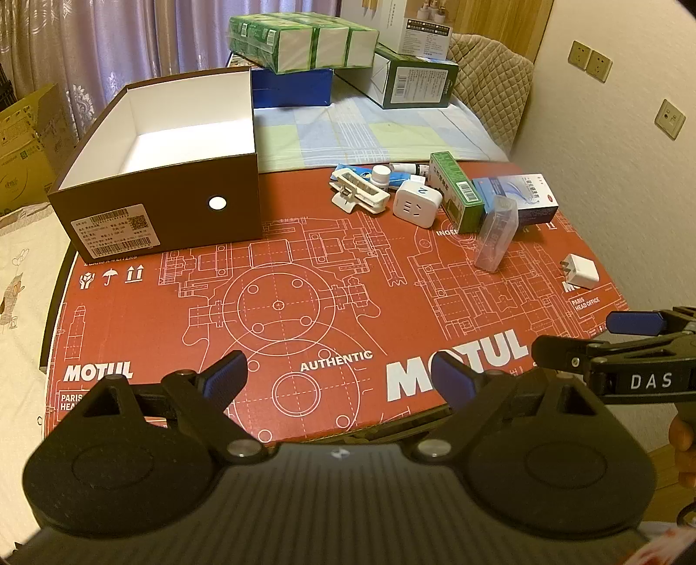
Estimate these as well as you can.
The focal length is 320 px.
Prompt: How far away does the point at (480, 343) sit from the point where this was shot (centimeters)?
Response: 31.8 centimeters, roughly.

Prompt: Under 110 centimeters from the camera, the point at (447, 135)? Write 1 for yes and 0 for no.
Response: 1

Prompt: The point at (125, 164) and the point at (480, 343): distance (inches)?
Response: 23.8 inches

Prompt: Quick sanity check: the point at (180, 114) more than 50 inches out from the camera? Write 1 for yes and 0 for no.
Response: 0

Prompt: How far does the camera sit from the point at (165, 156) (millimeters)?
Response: 471 millimeters or so.

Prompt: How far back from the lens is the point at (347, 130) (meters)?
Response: I'd say 0.569 meters.

